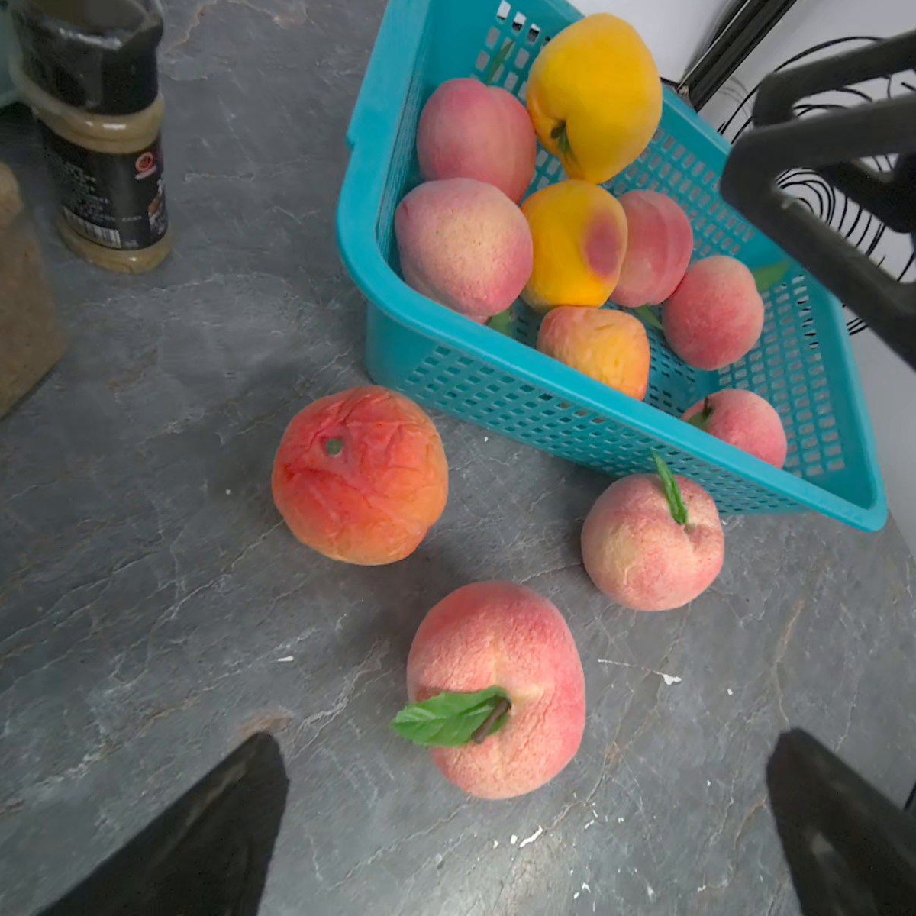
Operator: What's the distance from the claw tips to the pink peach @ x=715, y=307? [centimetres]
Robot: 35.5
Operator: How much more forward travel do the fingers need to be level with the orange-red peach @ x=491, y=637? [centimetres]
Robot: 8.5
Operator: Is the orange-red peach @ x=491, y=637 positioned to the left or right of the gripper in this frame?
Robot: left
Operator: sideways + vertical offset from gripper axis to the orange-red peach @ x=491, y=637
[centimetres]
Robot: 1.3 to the left and 5.7 down
